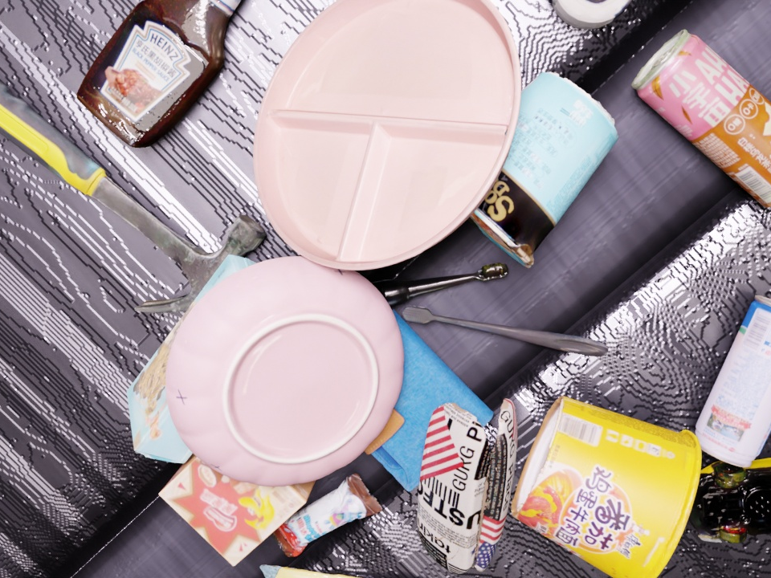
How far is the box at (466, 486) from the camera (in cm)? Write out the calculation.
Edge pixels: (471, 414), (454, 572)
Physical span across the line of sight ~ 13.7 cm
Apparent span = sqrt((471 - 454)**2 + (572 - 414)**2) = 159 px
Focal length ~ 740 px
Distance = focal length * physical span / apparent span = 740 * 13.7 / 159 = 63.8 cm
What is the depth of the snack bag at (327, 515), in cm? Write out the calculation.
Edge pixels: (281, 549), (368, 490)
Physical span across the line of sight ~ 9.7 cm
Apparent span = sqrt((368 - 281)**2 + (549 - 490)**2) = 105 px
Distance = focal length * physical span / apparent span = 740 * 9.7 / 105 = 68.4 cm
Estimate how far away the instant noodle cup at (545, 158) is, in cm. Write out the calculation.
Edge pixels: (586, 92), (487, 237)
Physical span across the line of sight ~ 13.5 cm
Apparent span = sqrt((586 - 487)**2 + (237 - 92)**2) = 176 px
Distance = focal length * physical span / apparent span = 740 * 13.5 / 176 = 56.8 cm
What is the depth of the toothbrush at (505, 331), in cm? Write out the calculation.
Edge pixels: (401, 313), (607, 350)
Physical span across the line of sight ~ 18.1 cm
Apparent span = sqrt((607 - 401)**2 + (350 - 313)**2) = 209 px
Distance = focal length * physical span / apparent span = 740 * 18.1 / 209 = 64.1 cm
